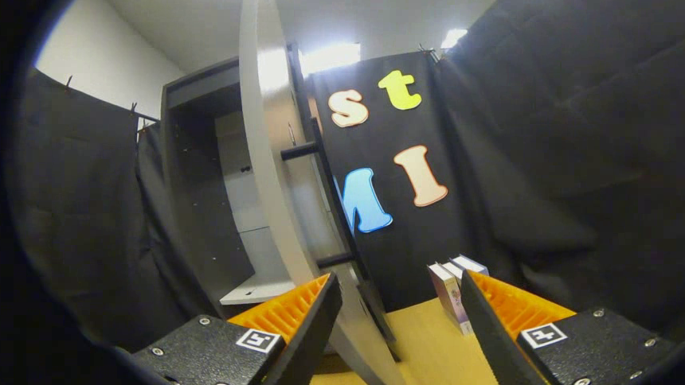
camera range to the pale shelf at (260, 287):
59.7 cm.
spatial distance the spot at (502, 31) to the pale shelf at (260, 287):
121.0 cm.
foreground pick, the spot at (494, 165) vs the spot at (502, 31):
The spot at (502, 31).
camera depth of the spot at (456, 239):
98.2 cm.
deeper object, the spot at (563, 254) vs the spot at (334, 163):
The spot at (334, 163).
